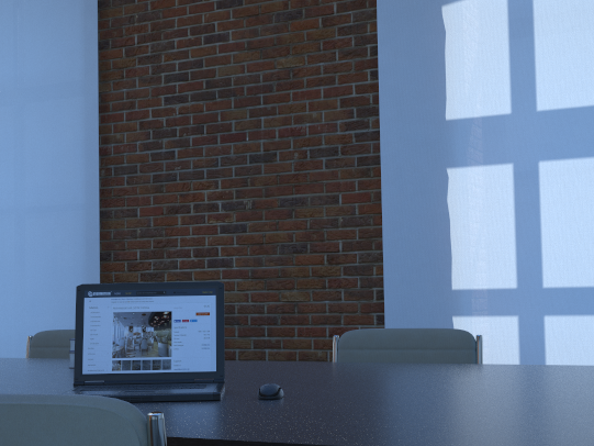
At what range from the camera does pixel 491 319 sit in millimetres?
4869

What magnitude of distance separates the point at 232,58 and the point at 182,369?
343 cm

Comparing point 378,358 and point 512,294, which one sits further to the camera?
point 512,294

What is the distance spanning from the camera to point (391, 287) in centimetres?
510

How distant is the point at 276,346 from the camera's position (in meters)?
5.44

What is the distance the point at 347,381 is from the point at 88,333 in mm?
718

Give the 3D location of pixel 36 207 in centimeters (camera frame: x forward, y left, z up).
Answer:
(611, 164, 10)

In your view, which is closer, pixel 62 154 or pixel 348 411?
pixel 348 411

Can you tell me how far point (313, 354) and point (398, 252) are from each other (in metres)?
0.76

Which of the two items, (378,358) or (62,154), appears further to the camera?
(62,154)

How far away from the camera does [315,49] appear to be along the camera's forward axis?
17.9 ft

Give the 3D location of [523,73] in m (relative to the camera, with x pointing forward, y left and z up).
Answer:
(4.88, -1.12, 0.74)

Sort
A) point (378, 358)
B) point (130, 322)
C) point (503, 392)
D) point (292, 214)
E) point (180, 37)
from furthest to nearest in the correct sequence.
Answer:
point (180, 37) → point (292, 214) → point (378, 358) → point (130, 322) → point (503, 392)

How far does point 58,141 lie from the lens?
6.07 m

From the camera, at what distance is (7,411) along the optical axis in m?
1.28

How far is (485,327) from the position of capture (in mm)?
4878

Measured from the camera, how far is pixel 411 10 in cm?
514

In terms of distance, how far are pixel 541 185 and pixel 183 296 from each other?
2730mm

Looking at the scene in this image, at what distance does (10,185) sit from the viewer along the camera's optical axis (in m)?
6.21

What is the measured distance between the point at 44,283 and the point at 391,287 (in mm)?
2286

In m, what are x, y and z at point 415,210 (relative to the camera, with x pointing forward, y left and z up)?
(5.07, -0.61, 0.06)

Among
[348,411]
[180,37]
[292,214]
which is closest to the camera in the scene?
[348,411]

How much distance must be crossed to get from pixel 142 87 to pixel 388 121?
1.64 metres
